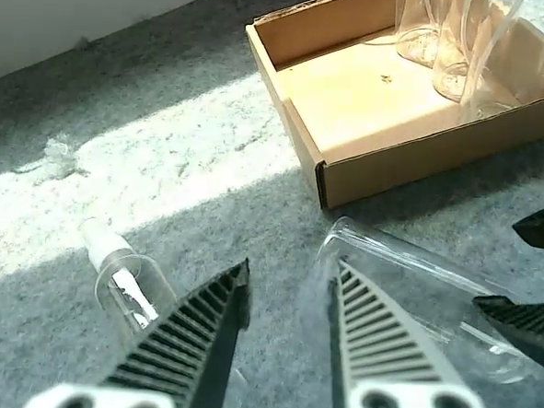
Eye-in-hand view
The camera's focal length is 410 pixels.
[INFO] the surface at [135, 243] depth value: 26 cm
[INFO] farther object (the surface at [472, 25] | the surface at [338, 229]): the surface at [472, 25]
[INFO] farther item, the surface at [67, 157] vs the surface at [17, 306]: the surface at [67, 157]
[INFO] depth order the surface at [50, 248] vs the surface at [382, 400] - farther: the surface at [50, 248]
